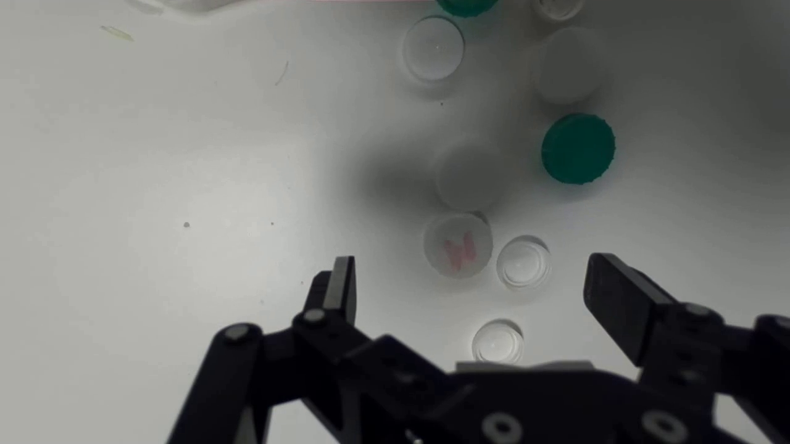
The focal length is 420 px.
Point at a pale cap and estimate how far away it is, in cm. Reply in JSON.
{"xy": [470, 176], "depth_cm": 24.1}
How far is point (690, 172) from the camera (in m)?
0.258
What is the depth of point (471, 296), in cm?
25.8
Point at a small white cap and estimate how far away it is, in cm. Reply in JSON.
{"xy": [523, 264], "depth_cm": 25.7}
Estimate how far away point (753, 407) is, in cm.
10.6
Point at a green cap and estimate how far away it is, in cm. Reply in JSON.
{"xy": [579, 149], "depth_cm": 23.8}
